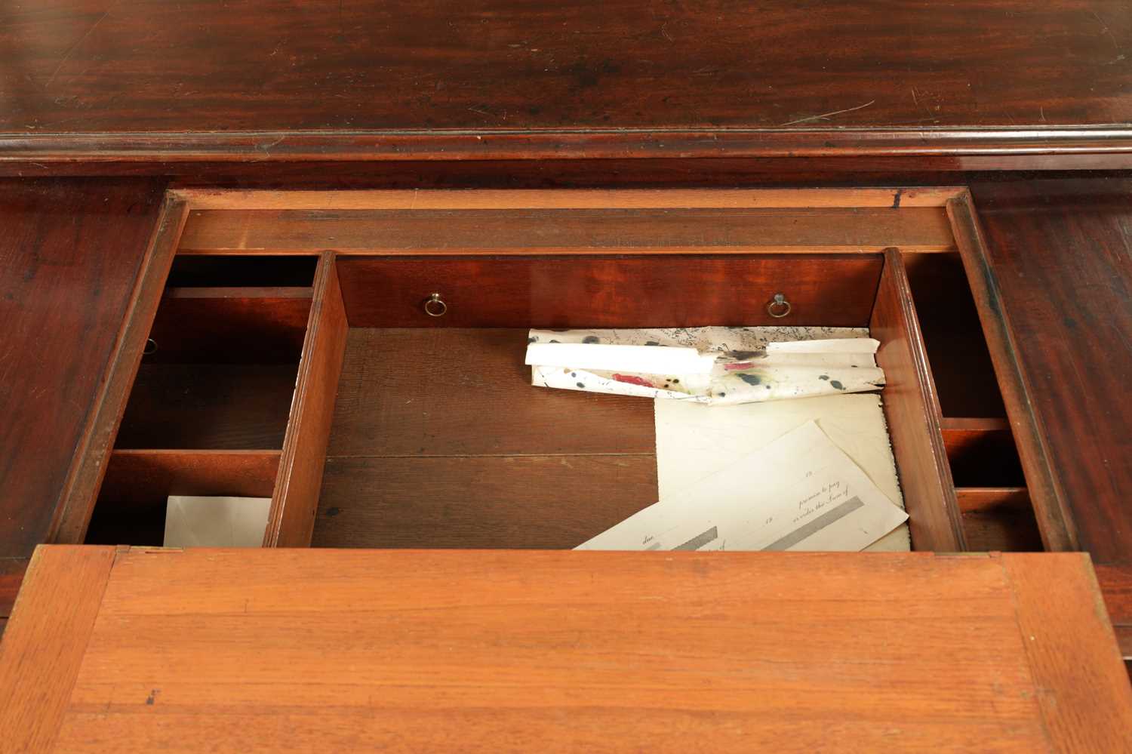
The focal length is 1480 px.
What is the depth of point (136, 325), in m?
1.095
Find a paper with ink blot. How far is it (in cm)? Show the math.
Position in the image: (720, 350)
Endpoints: (527, 360), (883, 373)
Size in pixels = √((883 - 527)² + (373 - 360)²) = 356 px
Real size ≈ 28.9 cm
Depth = focal length · real size / size in pixels = 1480 · 28.9 / 356 = 120.1 cm
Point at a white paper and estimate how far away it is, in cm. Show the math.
Position in the image: (767, 505)
Endpoints: (577, 548), (878, 489)
Size in pixels = √((878 - 577)² + (548 - 489)²) = 307 px
Real size ≈ 23.3 cm
Depth = focal length · real size / size in pixels = 1480 · 23.3 / 307 = 112.3 cm
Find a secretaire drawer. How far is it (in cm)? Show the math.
Position in the image: (445, 380)
Endpoints: (126, 380), (982, 339)
Size in pixels = √((982 - 126)² + (380 - 339)²) = 857 px
Real size ≈ 67.9 cm
Depth = focal length · real size / size in pixels = 1480 · 67.9 / 857 = 117.3 cm
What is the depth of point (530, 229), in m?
1.167
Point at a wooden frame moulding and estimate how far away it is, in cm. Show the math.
Position in the image: (570, 228)
Endpoints: (190, 222), (943, 222)
Size in pixels = 943 - 190 = 753 px
Real size ≈ 59.7 cm
Depth = focal length · real size / size in pixels = 1480 · 59.7 / 753 = 117.3 cm
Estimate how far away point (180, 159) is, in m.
1.148
